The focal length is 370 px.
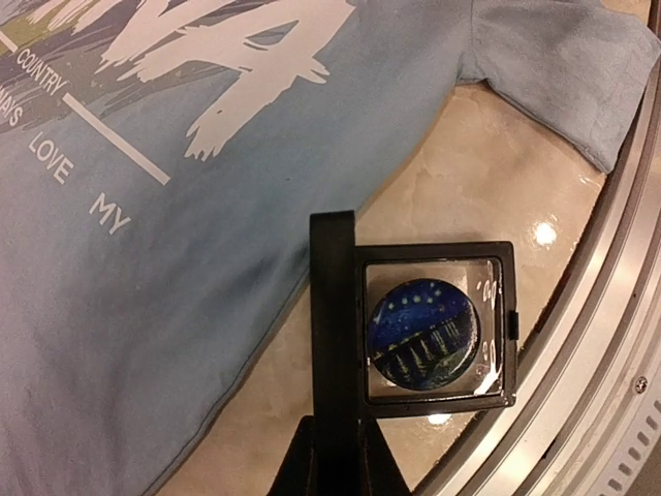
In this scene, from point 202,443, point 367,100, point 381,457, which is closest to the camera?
point 381,457

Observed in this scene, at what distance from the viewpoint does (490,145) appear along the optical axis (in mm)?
163

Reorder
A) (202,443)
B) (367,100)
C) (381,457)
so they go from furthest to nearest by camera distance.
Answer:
(367,100)
(202,443)
(381,457)

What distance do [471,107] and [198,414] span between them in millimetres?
193

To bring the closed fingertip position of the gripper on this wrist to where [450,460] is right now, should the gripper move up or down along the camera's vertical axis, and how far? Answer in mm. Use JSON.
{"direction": "down", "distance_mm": 48}

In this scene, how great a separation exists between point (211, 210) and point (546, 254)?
0.519 feet

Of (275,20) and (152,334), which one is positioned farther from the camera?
(275,20)

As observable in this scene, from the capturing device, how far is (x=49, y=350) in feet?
0.457

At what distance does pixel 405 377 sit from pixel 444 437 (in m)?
0.048

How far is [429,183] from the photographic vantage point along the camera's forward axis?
15.9cm

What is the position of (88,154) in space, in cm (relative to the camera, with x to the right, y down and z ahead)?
(-12.4, -4.8, 15.4)

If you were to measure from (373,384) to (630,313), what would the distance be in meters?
0.152

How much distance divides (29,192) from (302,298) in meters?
0.161

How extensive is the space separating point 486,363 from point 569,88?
0.534ft

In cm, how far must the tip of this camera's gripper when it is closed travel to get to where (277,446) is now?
6.4

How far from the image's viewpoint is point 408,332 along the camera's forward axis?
0.422 ft

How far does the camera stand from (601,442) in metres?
0.141

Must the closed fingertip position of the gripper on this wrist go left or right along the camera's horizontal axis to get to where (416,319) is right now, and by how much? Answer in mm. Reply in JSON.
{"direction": "right", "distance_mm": 30}

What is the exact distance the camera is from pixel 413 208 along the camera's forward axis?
0.515ft

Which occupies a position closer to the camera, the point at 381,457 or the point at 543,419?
the point at 381,457

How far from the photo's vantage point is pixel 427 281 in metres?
0.131

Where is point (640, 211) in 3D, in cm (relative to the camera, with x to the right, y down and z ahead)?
(18.5, -2.2, 16.3)

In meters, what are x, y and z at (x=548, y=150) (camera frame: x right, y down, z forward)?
(0.115, -0.052, 0.165)

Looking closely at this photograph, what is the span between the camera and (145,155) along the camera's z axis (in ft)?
0.508

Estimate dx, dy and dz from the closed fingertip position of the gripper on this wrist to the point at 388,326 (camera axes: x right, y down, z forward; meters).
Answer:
(0.020, -0.022, 0.036)

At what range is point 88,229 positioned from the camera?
0.488ft
